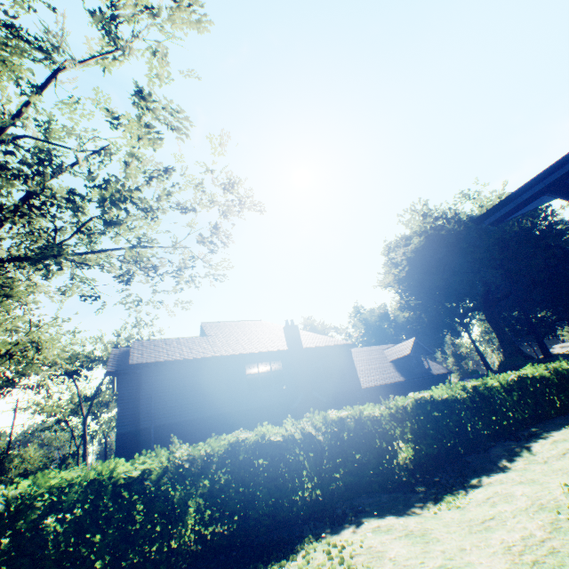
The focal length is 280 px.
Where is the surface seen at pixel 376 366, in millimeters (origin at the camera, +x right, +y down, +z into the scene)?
(8298, 7416, 25656)

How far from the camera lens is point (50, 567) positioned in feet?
18.3

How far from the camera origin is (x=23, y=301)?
11070 millimetres

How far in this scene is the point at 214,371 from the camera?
1816 cm

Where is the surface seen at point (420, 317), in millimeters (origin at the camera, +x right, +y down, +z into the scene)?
(23834, 5823, 49688)

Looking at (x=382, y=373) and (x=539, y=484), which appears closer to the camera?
(x=539, y=484)

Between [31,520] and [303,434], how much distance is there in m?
6.54

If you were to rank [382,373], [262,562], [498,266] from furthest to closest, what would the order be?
[498,266] > [382,373] > [262,562]

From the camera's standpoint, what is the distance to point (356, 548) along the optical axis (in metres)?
5.34

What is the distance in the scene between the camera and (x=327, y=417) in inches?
371

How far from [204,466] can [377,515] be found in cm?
446

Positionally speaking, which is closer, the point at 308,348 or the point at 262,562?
the point at 262,562

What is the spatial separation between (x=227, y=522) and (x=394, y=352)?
23700 millimetres

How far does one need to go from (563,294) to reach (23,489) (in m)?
67.7

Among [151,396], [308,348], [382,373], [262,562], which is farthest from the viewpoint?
[382,373]

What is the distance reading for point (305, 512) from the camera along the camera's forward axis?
777cm

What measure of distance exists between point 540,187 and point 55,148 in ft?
28.3

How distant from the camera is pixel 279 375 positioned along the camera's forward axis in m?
29.4

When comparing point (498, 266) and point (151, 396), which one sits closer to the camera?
point (151, 396)

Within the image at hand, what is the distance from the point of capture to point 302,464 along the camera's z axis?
27.7 feet

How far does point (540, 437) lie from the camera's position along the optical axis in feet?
34.2

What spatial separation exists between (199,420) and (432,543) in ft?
46.2

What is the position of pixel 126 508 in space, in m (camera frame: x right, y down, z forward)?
(-3.55, 5.03, 6.40)
